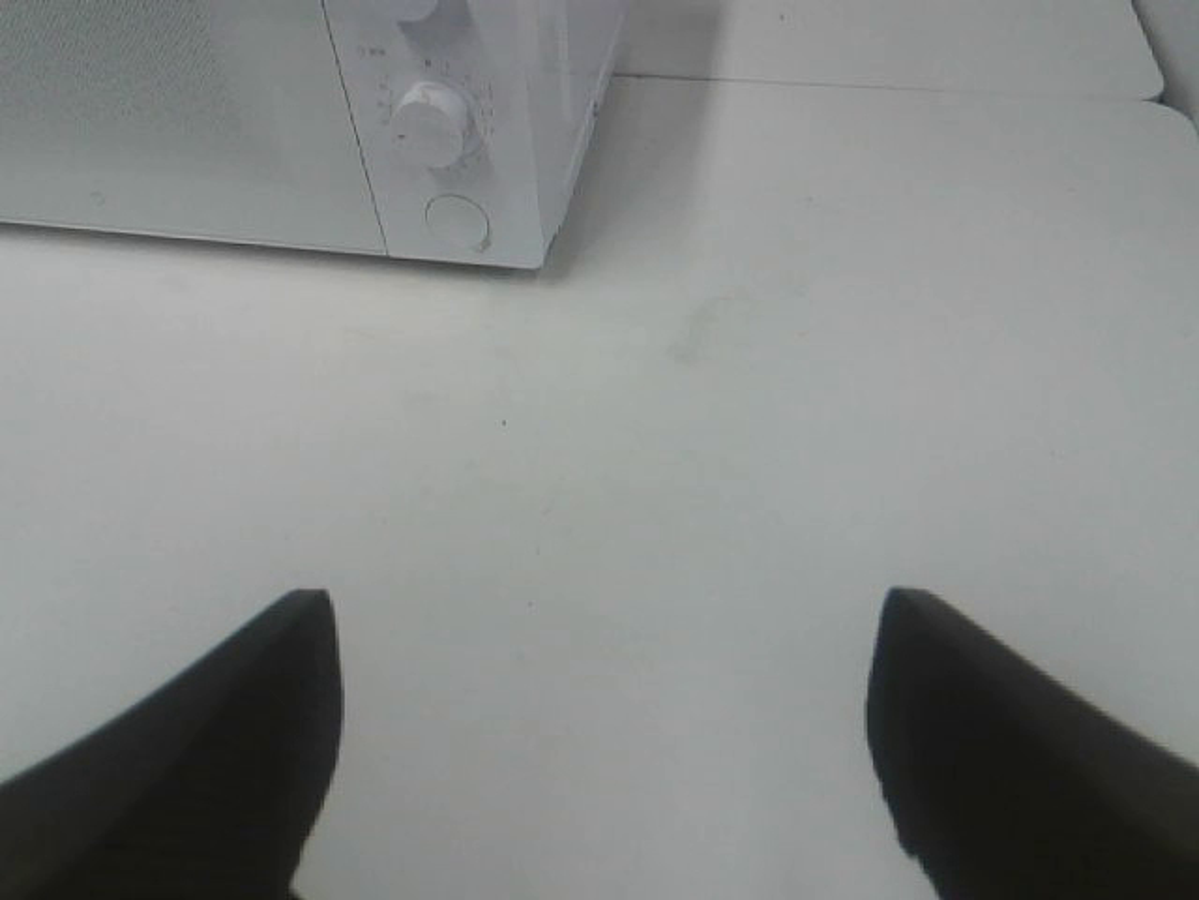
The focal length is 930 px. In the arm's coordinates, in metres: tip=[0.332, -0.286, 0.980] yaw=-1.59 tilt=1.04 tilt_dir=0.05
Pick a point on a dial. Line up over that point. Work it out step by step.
Dial: pixel (433, 122)
Spot straight below the gripper: below the image
Error right in the image ≈ -0.090 m
Error up in the image ≈ 0.340 m
Image right, in the arm's axes = (cos(yaw), sin(yaw)) = (cos(-1.59), sin(-1.59)) = (-0.019, -1.000)
Image up, in the arm's axes = (-sin(yaw), cos(yaw)) = (1.000, -0.019)
Move = error right · image right + error up · image up = -0.090 · (-0.019, -1.000) + 0.340 · (1.000, -0.019) = (0.342, 0.084) m
New position = tip + move = (0.332, -0.286) + (0.342, 0.084) = (0.674, -0.202) m
Distance to move = √(0.342² + 0.084²) = 0.352 m
Lined up already (within 0.02 m)? 0.352 ≥ 0.02, so no
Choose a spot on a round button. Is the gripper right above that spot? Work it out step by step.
Round button: pixel (454, 224)
Spot straight below the gripper: below the image
Error right in the image ≈ -0.097 m
Error up in the image ≈ 0.354 m
Image right, in the arm's axes = (cos(yaw), sin(yaw)) = (cos(-1.59), sin(-1.59)) = (-0.019, -1.000)
Image up, in the arm's axes = (-sin(yaw), cos(yaw)) = (1.000, -0.019)
Move = error right · image right + error up · image up = -0.097 · (-0.019, -1.000) + 0.354 · (1.000, -0.019) = (0.356, 0.090) m
New position = tip + move = (0.332, -0.286) + (0.356, 0.090) = (0.688, -0.196) m
Distance to move = √(0.356² + 0.090²) = 0.367 m
Lined up (within 0.02 m)? 0.367 ≥ 0.02, so no
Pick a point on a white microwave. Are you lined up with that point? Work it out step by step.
White microwave: pixel (534, 113)
Spot straight below the gripper: below the image
Error right in the image ≈ -0.043 m
Error up in the image ≈ 0.360 m
Image right, in the arm's axes = (cos(yaw), sin(yaw)) = (cos(-1.59), sin(-1.59)) = (-0.019, -1.000)
Image up, in the arm's axes = (-sin(yaw), cos(yaw)) = (1.000, -0.019)
Move = error right · image right + error up · image up = -0.043 · (-0.019, -1.000) + 0.360 · (1.000, -0.019) = (0.361, 0.036) m
New position = tip + move = (0.332, -0.286) + (0.361, 0.036) = (0.693, -0.250) m
Distance to move = √(0.361² + 0.036²) = 0.363 m
Lined up (within 0.02 m)? 0.363 ≥ 0.02, so no
